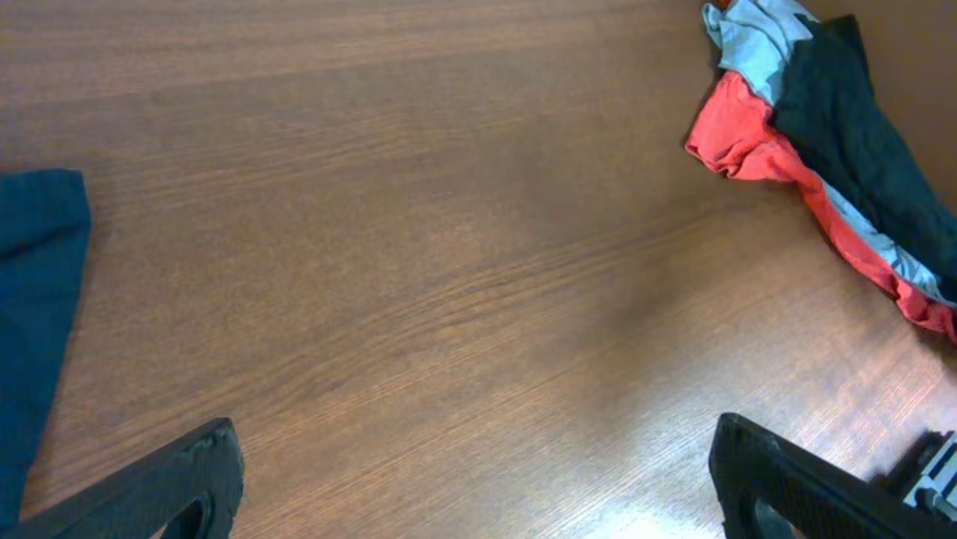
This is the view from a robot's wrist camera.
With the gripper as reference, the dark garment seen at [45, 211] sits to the left.
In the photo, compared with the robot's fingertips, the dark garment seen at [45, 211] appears higher.
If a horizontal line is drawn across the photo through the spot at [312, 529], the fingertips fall above it.
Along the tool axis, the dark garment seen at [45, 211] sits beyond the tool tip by 215 millimetres.
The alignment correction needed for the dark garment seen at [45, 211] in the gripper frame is 272 millimetres to the left and 27 millimetres down.
